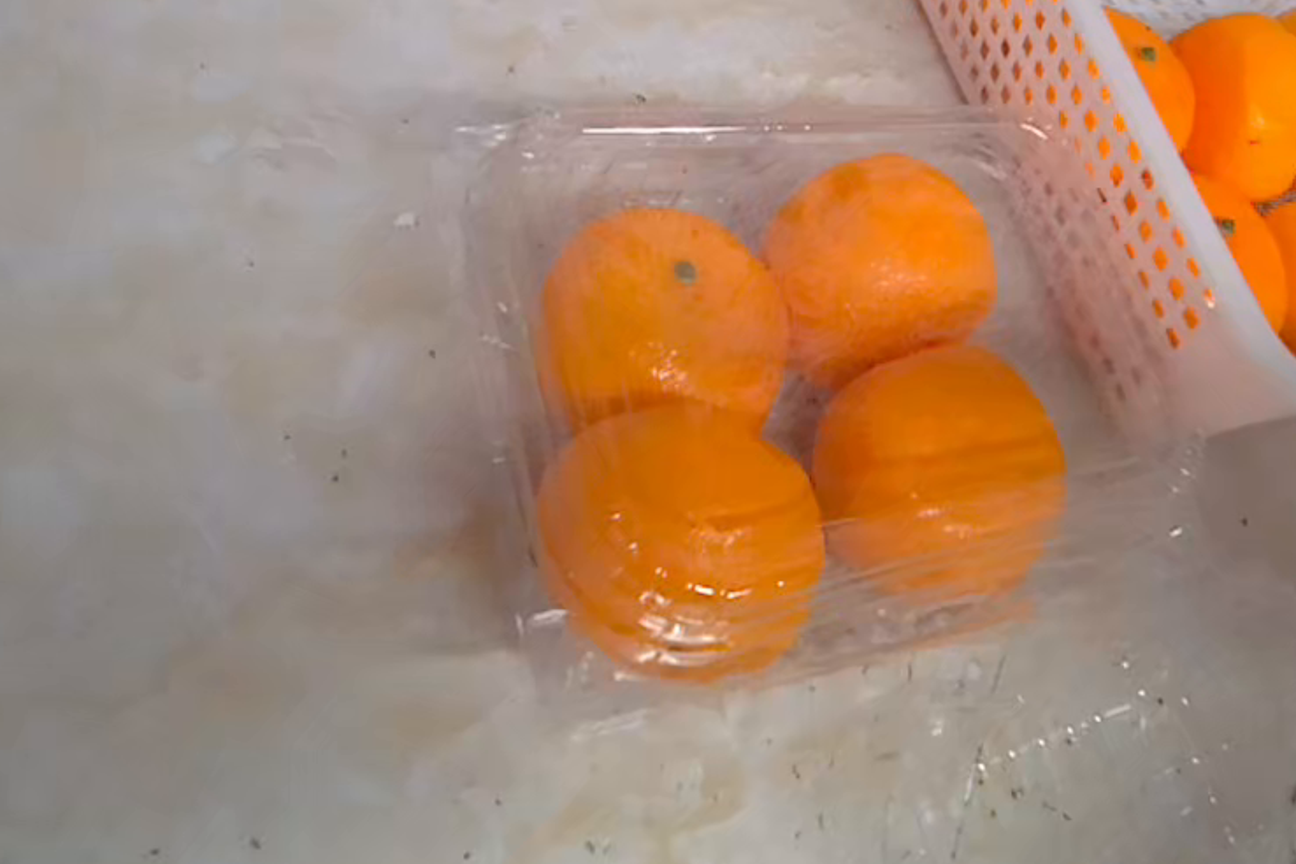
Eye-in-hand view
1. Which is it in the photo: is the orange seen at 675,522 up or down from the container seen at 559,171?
Down
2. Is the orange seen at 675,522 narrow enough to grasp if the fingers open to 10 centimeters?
Yes
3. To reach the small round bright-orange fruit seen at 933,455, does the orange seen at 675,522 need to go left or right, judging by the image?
Right
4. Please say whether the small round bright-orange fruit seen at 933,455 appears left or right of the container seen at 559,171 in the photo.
Right
